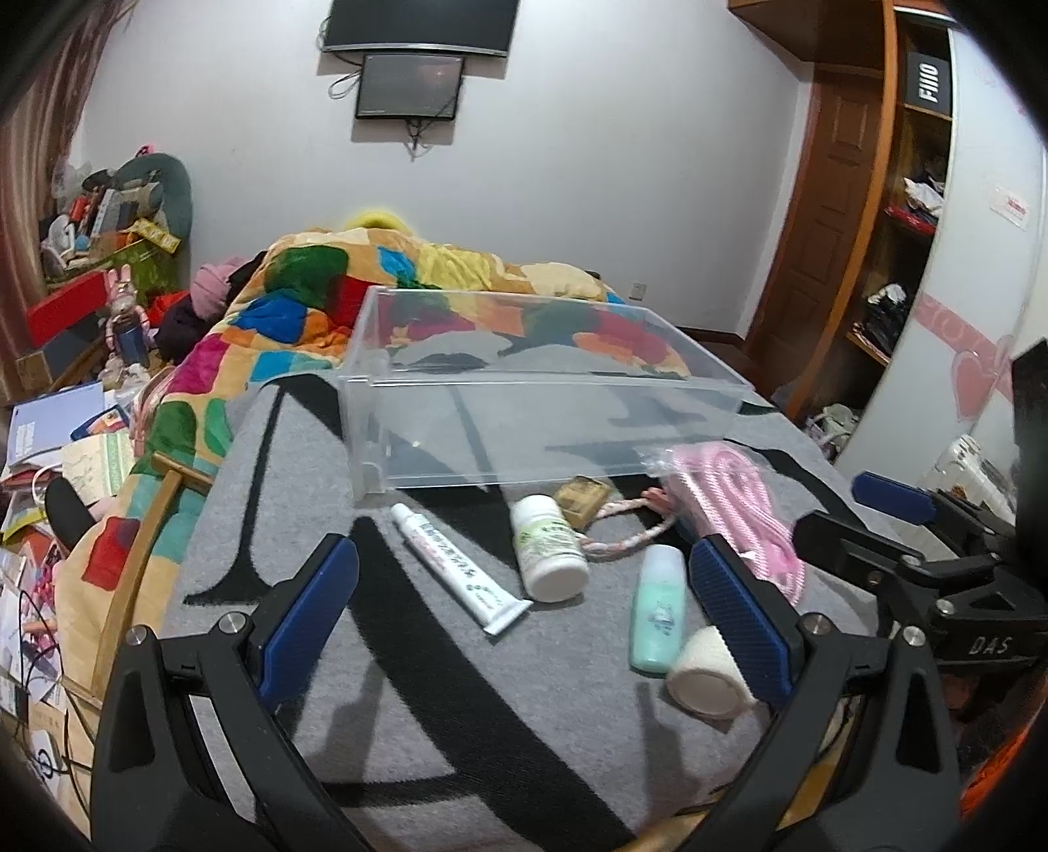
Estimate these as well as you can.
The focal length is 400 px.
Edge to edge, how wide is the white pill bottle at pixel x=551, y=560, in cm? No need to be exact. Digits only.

3

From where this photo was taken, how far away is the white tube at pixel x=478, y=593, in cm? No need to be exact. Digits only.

16

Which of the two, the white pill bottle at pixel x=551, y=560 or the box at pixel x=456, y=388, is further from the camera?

box

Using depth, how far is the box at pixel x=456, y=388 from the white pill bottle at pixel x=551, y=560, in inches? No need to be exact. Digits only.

4

